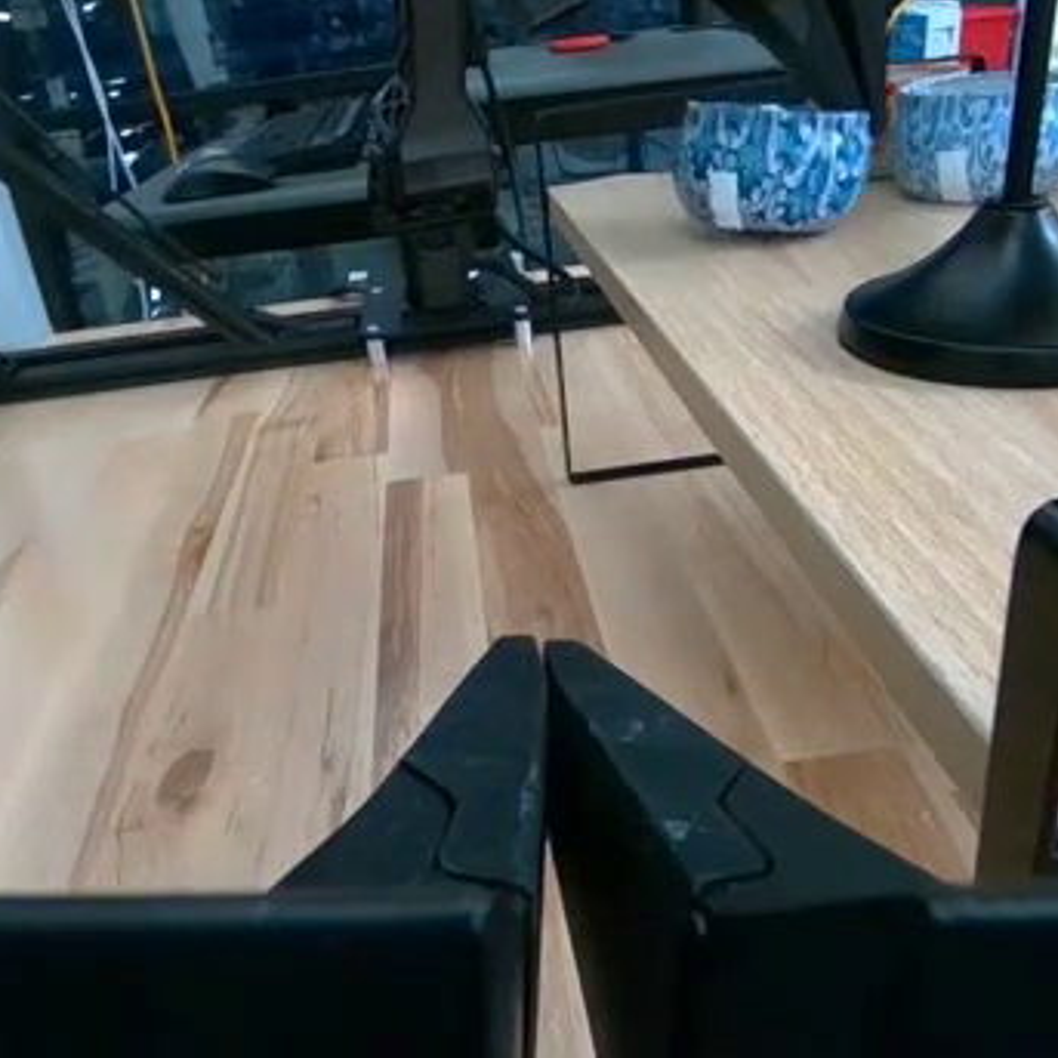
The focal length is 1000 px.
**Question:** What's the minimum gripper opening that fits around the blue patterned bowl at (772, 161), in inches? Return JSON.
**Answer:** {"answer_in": 1.5}

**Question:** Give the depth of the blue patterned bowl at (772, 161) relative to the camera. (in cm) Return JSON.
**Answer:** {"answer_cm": 31.2}

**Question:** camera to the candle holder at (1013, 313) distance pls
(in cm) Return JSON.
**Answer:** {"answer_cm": 20.2}

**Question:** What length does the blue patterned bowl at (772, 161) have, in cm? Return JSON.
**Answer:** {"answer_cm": 6.0}

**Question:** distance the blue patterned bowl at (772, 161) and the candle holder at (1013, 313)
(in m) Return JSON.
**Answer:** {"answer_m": 0.131}

